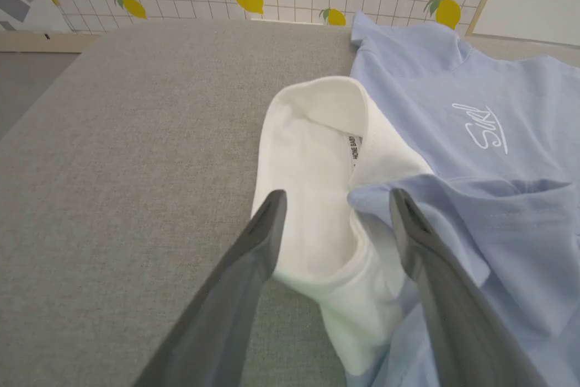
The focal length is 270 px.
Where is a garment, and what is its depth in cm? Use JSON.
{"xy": [334, 150], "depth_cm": 20.2}
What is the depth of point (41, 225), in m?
0.164
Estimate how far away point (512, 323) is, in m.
0.147
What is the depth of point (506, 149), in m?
0.224
